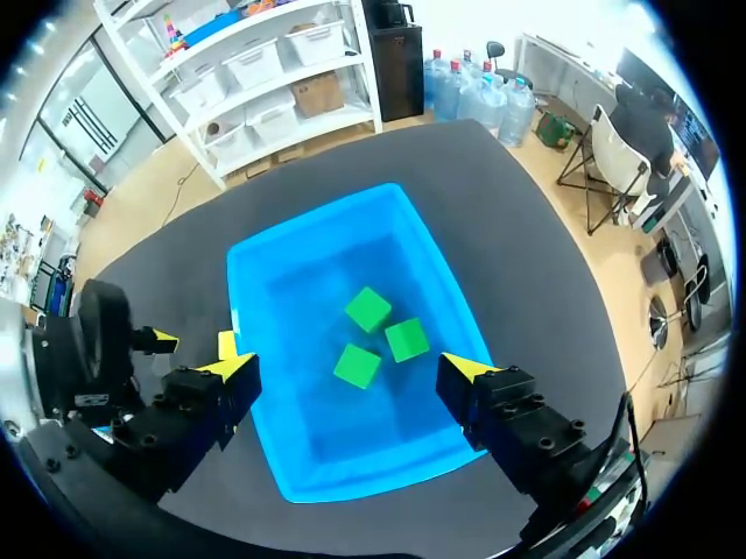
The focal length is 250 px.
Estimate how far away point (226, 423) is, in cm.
6.6
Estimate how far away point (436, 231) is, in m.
0.263
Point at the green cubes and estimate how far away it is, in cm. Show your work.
Position in the image: (358, 367)
Opposite edges: (340, 357), (376, 375)
Span in pixels = sqrt((376 - 340)**2 + (375 - 357)**2) = 40 px
Real span ~ 3.2 cm
Depth = focal length * real span / span in pixels = 250 * 3.2 / 40 = 20.0 cm
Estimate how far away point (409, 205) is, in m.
0.196
